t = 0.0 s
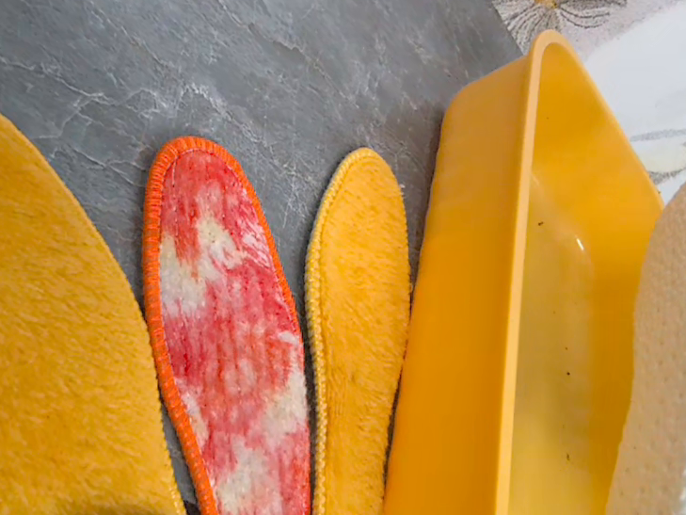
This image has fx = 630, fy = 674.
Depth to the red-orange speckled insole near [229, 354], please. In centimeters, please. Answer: Roughly 24.0 centimeters
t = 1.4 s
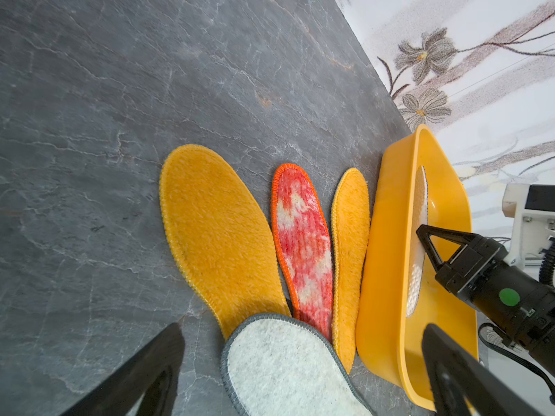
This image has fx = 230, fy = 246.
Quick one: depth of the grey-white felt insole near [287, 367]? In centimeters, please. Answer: Roughly 19.3 centimeters
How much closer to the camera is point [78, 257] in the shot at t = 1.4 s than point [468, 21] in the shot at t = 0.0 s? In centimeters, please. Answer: 32.3 centimeters
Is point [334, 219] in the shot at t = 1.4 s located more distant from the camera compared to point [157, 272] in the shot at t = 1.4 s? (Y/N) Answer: Y
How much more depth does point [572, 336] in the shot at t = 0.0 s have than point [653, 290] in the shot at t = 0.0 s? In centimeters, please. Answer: Roughly 16.2 centimeters
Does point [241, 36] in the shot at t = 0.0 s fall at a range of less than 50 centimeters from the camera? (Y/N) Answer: Y
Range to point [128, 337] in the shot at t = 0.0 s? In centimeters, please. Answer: Roughly 20.4 centimeters
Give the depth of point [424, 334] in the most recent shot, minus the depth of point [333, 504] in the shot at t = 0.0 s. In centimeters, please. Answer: -17.6 centimeters
